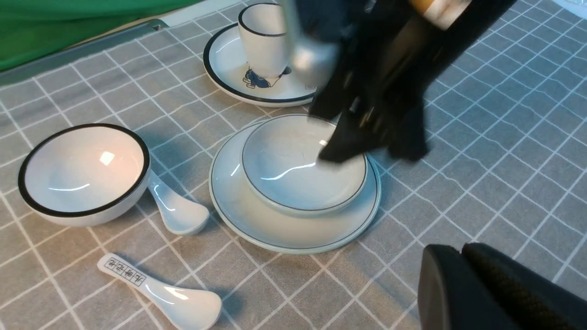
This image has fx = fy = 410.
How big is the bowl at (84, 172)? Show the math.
True size ≈ 11.3 cm
Edge pixels: (18, 175), (147, 175)
Size in pixels = 147 - 18 = 129 px
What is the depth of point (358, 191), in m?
0.414
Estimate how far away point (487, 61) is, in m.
0.640
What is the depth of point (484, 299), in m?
0.089
